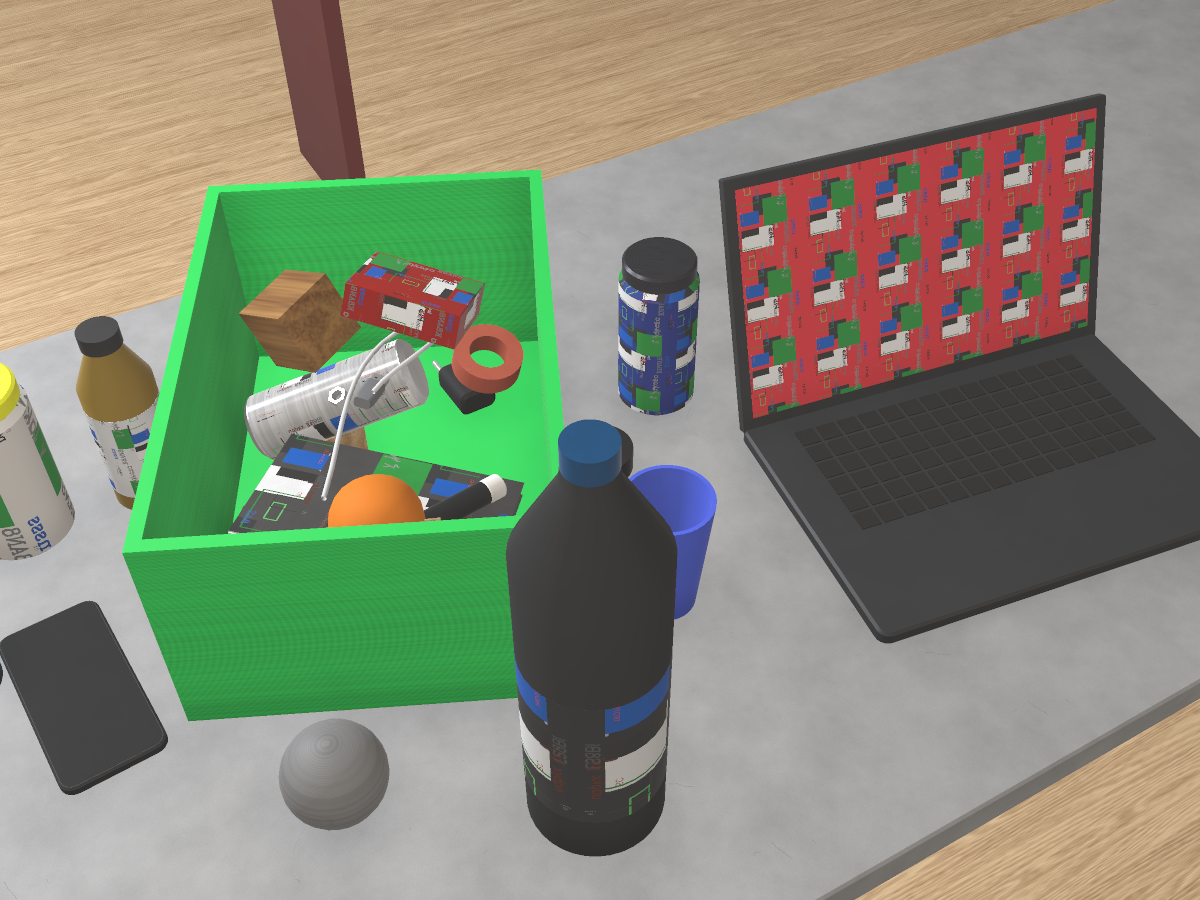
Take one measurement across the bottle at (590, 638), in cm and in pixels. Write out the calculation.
Actual size ≈ 8.3 cm
Endpoints: (513, 638), (672, 638)
Size in the image = 672 − 513 = 159 px
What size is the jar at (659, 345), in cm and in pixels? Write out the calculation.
Actual size ≈ 14.6 cm
Endpoints: (659, 237), (659, 414)
Size in the image = 414 − 237 = 177 px
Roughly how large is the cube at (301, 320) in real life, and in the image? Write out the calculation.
Actual size ≈ 7.4 cm
Endpoints: (268, 285), (333, 354)
Size in the image = √((333 − 268)² + (354 − 285)²) = 95 px
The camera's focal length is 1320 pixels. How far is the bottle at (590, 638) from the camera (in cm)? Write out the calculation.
Depth = focal length × actual size ÷ size in the image = 1320 × 8.3 ÷ 159 = 68.9 cm
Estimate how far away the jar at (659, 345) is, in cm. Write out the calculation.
Depth = focal length × actual size ÷ size in the image = 1320 × 14.6 ÷ 177 = 108.9 cm
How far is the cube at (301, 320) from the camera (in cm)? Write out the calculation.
Depth = focal length × actual size ÷ size in the image = 1320 × 7.4 ÷ 95 = 102.8 cm
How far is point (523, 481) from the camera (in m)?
1.034
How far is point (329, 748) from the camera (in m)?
0.789
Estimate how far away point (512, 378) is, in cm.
107.5
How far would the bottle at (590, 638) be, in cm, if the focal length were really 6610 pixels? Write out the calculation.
Depth = focal length × actual size ÷ size in the image = 6610 × 8.3 ÷ 159 = 345.1 cm
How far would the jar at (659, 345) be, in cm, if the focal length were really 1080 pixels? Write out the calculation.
Depth = focal length × actual size ÷ size in the image = 1080 × 14.6 ÷ 177 = 89.1 cm
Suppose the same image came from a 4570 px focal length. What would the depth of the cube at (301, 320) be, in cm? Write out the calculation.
Depth = focal length × actual size ÷ size in the image = 4570 × 7.4 ÷ 95 = 356.0 cm
